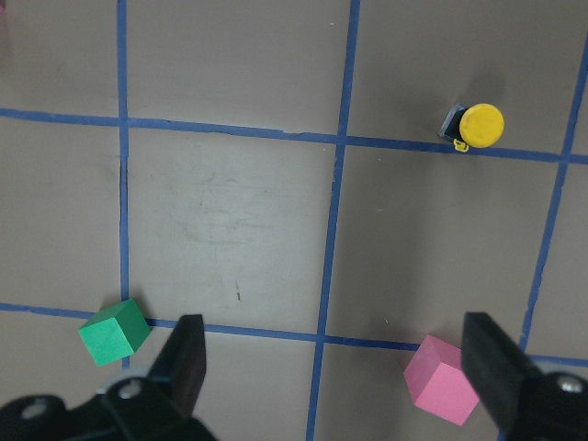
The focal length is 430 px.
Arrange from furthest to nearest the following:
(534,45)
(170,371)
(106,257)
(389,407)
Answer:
1. (389,407)
2. (106,257)
3. (534,45)
4. (170,371)

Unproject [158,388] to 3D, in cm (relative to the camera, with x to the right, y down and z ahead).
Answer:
(-3.5, 4.2, 10.6)

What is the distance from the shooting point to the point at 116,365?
1.740ft

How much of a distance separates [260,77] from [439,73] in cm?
18.5

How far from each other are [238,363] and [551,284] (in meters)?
0.38

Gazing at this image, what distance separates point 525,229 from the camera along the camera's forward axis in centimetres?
47.5

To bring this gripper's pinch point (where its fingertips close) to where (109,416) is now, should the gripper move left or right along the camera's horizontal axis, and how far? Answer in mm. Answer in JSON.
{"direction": "left", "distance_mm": 52}

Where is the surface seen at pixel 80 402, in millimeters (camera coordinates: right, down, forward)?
(-282, 235, 546)

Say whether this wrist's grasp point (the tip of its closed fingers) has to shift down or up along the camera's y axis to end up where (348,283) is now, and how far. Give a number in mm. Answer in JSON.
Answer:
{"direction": "down", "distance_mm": 36}

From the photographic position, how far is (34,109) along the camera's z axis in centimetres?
46.1

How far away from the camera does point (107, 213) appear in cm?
48.6

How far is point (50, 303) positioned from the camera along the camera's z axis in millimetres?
514

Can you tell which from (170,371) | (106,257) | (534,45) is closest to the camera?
(170,371)

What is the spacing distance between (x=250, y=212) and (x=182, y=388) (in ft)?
1.20

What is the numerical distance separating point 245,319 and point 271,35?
0.32m

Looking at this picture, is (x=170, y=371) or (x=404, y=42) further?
(x=404, y=42)

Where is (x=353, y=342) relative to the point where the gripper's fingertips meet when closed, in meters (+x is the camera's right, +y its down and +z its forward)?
(0.051, 0.109, 0.354)

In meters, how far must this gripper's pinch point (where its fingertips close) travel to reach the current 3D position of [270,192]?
0.33

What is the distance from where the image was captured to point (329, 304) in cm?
50.3

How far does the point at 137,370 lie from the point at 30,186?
0.817ft

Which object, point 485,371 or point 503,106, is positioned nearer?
point 485,371

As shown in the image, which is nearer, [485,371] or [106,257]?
[485,371]

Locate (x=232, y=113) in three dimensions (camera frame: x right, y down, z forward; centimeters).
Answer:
(-7.3, -11.2, 45.7)

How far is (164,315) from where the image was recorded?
0.51 meters

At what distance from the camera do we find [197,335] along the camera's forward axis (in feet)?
0.45

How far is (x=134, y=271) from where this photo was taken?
1.642ft

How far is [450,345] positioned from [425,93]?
0.29 metres
